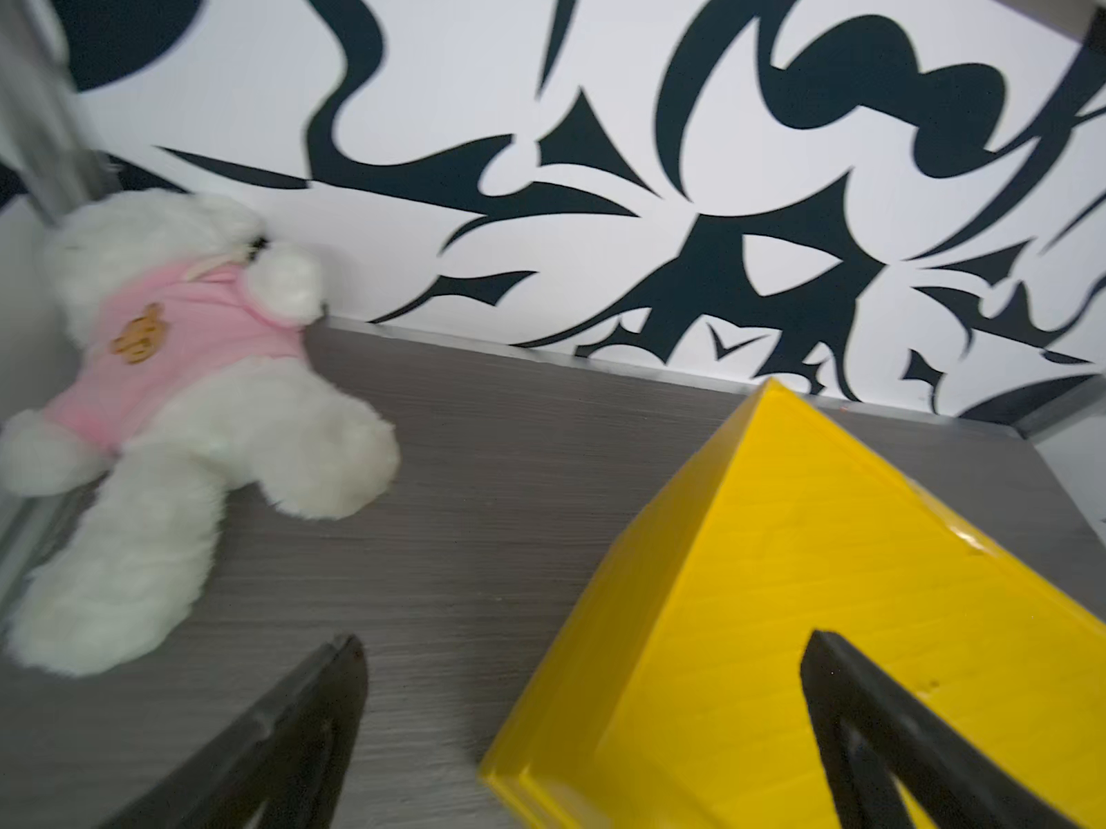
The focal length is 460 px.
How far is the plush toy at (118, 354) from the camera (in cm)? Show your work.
Real size ≈ 22.4 cm
Edge pixels: (60, 227), (211, 560)
Size in pixels = √((211 − 60)² + (560 − 227)²) = 366 px
Depth = focal length × real size ÷ size in pixels = 460 × 22.4 ÷ 366 = 28.2 cm
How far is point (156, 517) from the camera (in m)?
0.252
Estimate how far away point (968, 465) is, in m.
0.641
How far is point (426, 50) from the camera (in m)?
0.308
